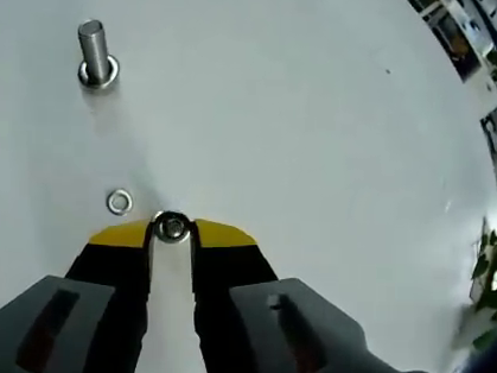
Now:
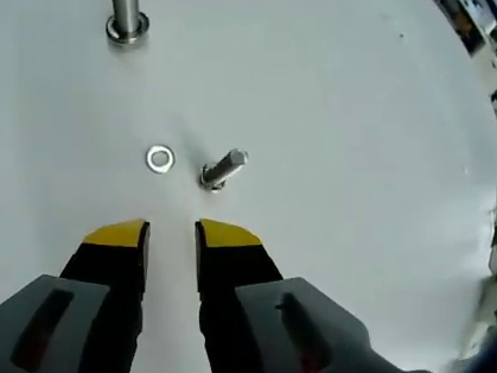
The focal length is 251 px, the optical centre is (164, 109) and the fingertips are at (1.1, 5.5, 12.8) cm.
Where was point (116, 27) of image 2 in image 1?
[88, 72]
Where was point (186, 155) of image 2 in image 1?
[144, 198]
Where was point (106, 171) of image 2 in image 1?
[71, 209]
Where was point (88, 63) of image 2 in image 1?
[61, 105]
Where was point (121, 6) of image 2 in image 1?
[90, 56]
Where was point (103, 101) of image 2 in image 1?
[72, 145]
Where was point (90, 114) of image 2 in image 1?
[60, 156]
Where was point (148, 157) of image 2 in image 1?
[109, 201]
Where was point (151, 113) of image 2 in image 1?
[115, 159]
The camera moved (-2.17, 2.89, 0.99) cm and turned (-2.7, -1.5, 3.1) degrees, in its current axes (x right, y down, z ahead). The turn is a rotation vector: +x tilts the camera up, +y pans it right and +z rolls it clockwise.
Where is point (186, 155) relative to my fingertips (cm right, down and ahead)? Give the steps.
Same point in image 1: (144, 198)
Lens distortion: too large to triangulate
Depth by eye ≈ 16.9 cm
Right of the camera = (x − centre x) × depth / focal length = (186 − 164) × 16.9 / 251 = 1.5 cm
Down from the camera = (y − centre y) × depth / focal length = (155 − 109) × 16.9 / 251 = 3.1 cm
From the fingertips = (right, down, depth) − fingertips = (1.5, 3.1, 16.9) − (1.1, 5.5, 12.8) = (0.4, -2.4, 4.1) cm
If I closed now, would that point be between the fingertips? no
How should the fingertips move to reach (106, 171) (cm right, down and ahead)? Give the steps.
Same point in image 1: (71, 209)
Lens distortion: too large to triangulate
Depth by eye ≈ 16.2 cm
Right of the camera ≈ -3.9 cm
Down from the camera ≈ 4.2 cm
From the fingertips = (right, down, depth) − fingertips = (-3.9, 4.2, 16.2) − (1.1, 5.5, 12.8) = (-5.0, -1.3, 3.4) cm
If I closed now, would that point be between the fingertips? no
